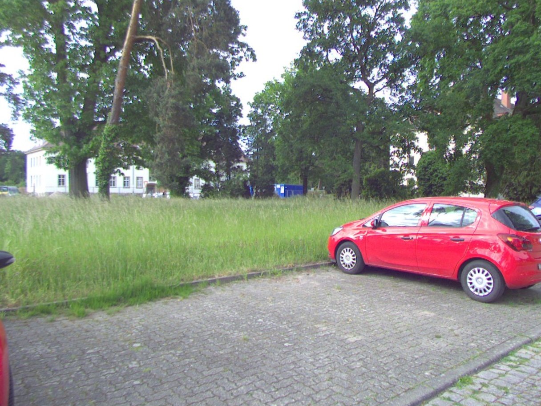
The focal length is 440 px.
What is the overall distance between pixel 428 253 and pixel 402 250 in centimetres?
47

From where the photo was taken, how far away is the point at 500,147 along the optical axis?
31857 mm

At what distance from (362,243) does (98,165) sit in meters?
20.6

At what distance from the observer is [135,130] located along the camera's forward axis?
26061 mm

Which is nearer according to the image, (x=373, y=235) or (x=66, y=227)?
(x=66, y=227)

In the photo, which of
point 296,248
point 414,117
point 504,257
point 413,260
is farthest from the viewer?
point 414,117

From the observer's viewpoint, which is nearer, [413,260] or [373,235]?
[413,260]

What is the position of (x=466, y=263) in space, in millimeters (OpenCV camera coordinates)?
(3013, 900, 6753)

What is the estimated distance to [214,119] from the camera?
52818 millimetres

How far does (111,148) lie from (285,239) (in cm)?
1854

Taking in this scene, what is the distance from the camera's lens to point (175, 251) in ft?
24.9

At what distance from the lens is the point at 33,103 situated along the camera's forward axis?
26.6m

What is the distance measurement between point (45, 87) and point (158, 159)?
902 cm

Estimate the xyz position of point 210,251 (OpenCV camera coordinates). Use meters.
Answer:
(-1.10, 0.87, 8.21)

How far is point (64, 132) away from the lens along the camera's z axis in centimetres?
2797

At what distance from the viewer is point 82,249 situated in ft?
22.3

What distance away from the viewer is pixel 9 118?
38558mm

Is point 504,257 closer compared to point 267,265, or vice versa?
point 504,257

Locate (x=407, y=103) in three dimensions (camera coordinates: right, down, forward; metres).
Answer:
(9.11, -6.37, 29.06)

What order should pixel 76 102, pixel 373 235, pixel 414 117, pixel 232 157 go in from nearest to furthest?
pixel 373 235 → pixel 76 102 → pixel 414 117 → pixel 232 157

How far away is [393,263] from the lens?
25.1 feet

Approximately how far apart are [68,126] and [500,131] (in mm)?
29730

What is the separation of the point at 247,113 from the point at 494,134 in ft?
90.6
